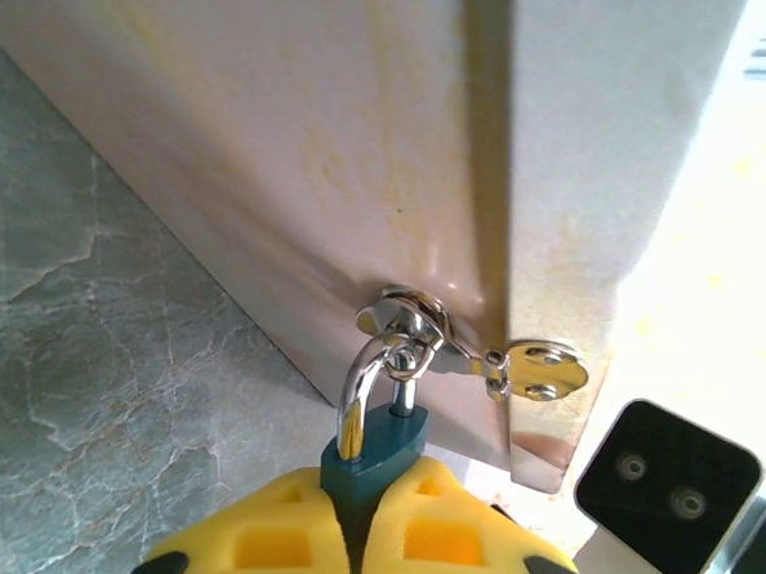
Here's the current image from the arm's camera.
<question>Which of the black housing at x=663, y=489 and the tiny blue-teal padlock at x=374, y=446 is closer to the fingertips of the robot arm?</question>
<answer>the tiny blue-teal padlock</answer>
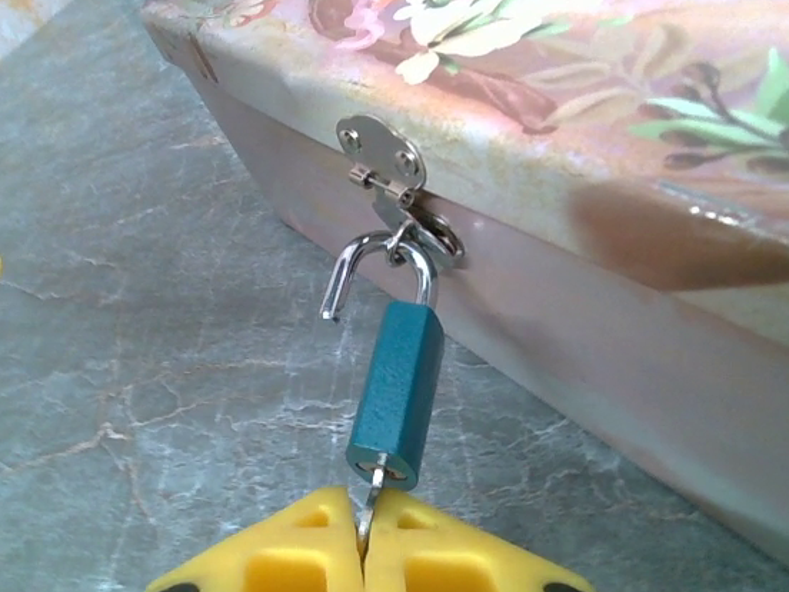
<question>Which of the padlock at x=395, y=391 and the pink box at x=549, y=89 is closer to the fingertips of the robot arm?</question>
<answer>the padlock</answer>
